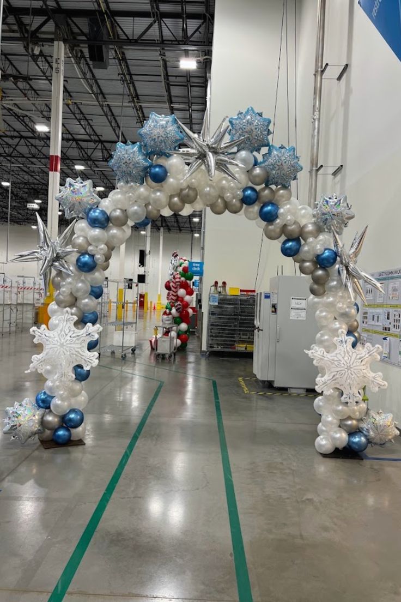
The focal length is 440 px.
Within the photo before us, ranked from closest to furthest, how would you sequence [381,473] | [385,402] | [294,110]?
[381,473]
[385,402]
[294,110]

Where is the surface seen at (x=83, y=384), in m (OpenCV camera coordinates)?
(-2.18, 1.55, 8.27)

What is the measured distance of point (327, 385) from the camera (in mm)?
4809

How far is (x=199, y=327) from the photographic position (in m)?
16.1

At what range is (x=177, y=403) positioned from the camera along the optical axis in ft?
23.6

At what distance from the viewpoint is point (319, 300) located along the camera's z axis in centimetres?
521

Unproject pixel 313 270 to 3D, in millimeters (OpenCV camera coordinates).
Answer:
(1316, -358, 5164)

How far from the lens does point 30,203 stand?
28.7 m

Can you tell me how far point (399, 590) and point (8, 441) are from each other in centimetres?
415

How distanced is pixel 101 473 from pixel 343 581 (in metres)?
2.41

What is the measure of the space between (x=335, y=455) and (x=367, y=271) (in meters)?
3.12

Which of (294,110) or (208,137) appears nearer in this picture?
(208,137)

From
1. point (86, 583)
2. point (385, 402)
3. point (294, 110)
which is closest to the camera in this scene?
point (86, 583)

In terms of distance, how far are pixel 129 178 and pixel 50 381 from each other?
2.38m

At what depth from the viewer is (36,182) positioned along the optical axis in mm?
29312

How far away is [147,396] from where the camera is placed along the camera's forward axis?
7.55m

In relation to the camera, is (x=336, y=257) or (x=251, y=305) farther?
(x=251, y=305)

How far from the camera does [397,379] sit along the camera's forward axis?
233 inches

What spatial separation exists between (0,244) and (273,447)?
122 feet

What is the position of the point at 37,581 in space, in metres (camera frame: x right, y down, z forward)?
(-0.96, 1.66, 2.63)

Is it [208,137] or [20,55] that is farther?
[20,55]

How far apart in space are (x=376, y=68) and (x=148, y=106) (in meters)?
12.3

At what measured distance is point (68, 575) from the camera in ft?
8.82
